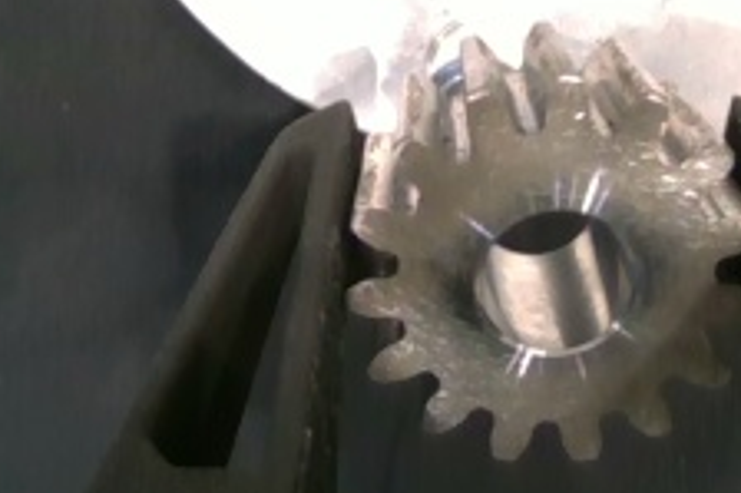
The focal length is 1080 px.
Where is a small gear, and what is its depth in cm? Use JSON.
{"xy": [550, 203], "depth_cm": 10.3}
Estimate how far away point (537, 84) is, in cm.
10.5
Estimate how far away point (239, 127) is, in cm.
16.9
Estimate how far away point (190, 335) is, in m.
0.09
